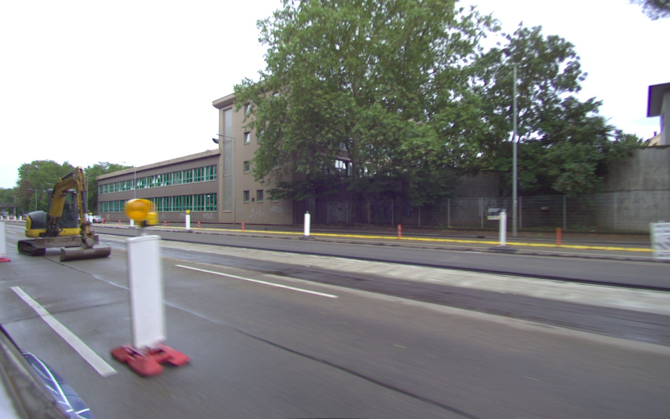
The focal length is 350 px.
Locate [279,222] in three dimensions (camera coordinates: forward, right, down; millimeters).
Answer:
(39715, -5740, 1578)

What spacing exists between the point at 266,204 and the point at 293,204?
4.56m

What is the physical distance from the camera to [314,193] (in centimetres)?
3851

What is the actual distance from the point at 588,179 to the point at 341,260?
18.1 metres

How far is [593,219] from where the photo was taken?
2360 centimetres

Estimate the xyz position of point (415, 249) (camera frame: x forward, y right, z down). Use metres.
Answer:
(12.14, 3.00, 1.41)

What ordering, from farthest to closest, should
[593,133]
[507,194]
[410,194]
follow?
[410,194] > [507,194] > [593,133]

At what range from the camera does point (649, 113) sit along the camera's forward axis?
32.6 m

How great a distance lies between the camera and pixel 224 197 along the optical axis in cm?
4790

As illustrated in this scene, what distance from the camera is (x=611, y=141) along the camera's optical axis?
2078cm

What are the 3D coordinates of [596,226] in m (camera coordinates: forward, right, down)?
(23.01, 17.60, 1.18)

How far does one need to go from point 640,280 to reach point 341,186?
3197 centimetres

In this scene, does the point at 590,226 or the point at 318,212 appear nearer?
the point at 590,226

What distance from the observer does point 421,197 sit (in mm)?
27561

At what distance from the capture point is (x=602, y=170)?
22179 mm

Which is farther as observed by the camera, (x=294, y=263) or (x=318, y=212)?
(x=318, y=212)

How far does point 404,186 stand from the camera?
3267cm

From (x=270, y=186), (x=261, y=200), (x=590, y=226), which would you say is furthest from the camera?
(x=261, y=200)

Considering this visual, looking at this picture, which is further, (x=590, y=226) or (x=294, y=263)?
(x=590, y=226)

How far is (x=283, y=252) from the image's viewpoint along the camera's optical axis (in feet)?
42.1

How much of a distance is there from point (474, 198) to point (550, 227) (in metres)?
7.33

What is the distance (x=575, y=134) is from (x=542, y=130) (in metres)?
2.30

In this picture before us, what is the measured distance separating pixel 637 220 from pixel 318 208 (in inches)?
997
